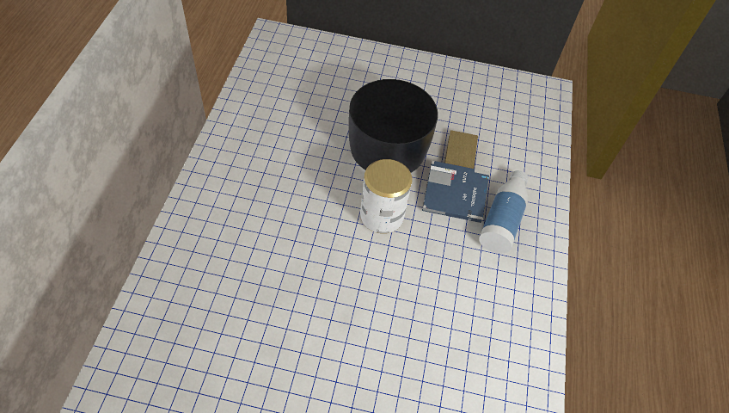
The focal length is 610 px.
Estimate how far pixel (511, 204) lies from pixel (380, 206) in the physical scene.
About 9 inches.
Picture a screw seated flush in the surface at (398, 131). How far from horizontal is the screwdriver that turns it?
About 90°.
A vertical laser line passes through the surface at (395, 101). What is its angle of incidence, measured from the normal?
About 87°.
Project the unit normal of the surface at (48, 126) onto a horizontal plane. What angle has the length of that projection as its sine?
About 89°.
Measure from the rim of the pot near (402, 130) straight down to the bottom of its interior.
About 4 inches.
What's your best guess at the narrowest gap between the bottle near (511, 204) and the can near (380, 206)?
About 5 inches.
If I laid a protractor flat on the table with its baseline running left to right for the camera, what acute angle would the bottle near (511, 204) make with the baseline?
About 66°.
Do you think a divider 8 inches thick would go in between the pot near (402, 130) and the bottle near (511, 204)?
No.
